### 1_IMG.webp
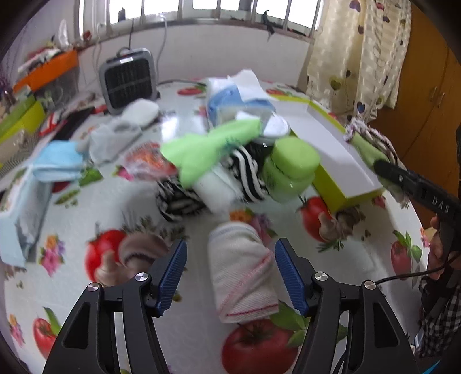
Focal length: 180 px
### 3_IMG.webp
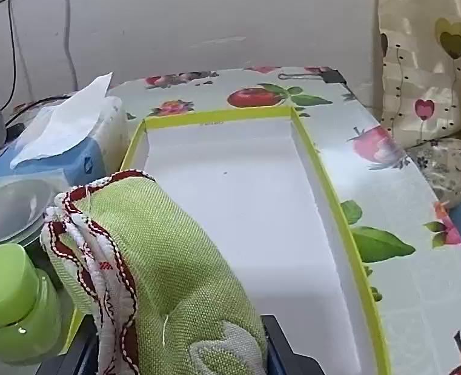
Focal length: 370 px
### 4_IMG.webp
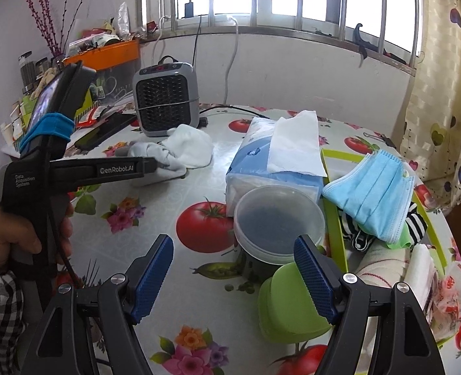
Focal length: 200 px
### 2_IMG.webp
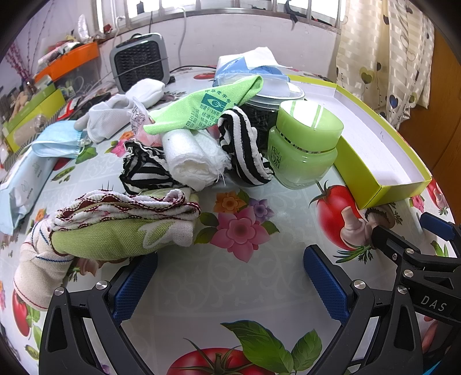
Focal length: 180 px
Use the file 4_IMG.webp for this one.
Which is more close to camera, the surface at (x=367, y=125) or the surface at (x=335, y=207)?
It looks like the surface at (x=335, y=207) is nearer.
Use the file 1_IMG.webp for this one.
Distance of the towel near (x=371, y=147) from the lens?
Around 14.0 centimeters.
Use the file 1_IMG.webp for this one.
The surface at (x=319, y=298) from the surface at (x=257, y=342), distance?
Best guess: 9.5 centimeters.
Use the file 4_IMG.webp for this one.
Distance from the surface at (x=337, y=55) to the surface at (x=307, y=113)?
My estimate is 43.5 centimeters.
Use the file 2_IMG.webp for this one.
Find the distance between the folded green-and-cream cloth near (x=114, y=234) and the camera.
Maybe 7.1 centimeters.
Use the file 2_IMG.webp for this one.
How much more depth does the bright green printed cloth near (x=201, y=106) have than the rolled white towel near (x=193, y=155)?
I'd say 2.2 centimeters.
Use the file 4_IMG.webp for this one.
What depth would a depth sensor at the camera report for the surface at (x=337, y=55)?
44.9 centimeters, roughly.
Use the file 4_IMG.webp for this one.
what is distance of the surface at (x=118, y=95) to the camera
It's 58.7 centimeters away.
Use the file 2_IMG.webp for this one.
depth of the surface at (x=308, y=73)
42.0 centimeters.
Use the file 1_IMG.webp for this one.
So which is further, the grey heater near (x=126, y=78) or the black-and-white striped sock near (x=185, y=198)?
The grey heater is farther.
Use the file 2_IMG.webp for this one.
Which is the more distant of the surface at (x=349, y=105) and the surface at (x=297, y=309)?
The surface at (x=349, y=105) is deeper.
